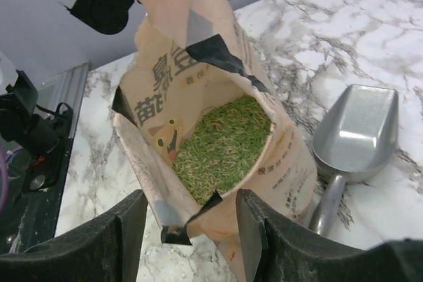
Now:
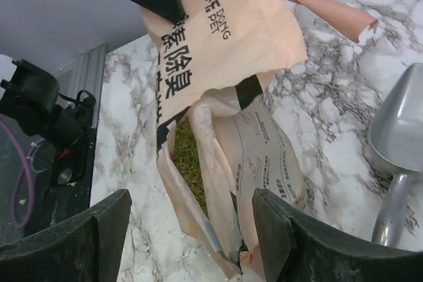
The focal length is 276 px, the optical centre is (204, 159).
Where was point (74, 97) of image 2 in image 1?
[54, 110]
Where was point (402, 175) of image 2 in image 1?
[338, 176]
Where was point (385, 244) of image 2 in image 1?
[318, 233]
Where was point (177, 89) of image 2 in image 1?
moved
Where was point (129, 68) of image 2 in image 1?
[109, 85]
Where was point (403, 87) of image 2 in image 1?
[344, 103]
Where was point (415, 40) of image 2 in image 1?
[357, 67]
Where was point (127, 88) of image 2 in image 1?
[106, 102]
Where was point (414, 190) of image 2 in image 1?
[351, 192]
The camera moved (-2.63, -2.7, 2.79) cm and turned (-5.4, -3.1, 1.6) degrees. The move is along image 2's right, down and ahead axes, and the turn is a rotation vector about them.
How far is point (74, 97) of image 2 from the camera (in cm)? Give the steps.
Match in image 1: (54, 110)
Lens distortion: small
Without the rotation = (54, 110) rotated by (5.4, 3.1, -1.6) degrees = (68, 88)
Parallax in y = 88 - 97 = -9 px, too small to triangulate
Estimated depth ≈ 59.9 cm
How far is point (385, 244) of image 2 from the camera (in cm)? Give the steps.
Match in image 1: (318, 233)
Lens distortion: small
Without the rotation = (318, 233) rotated by (5.4, 3.1, -1.6) degrees = (335, 204)
Parallax in x = 335 - 385 = -50 px
Pixels from centre = 335 - 204 = 131 px
Depth = (focal length × move right - pixels from centre × move ahead) / parallax = (276 × (-2.63) - 131 × 2.79) / (-50) = (-725.88 - 365.49) / (-50) = -1091.37 / (-50) = 21.8 cm
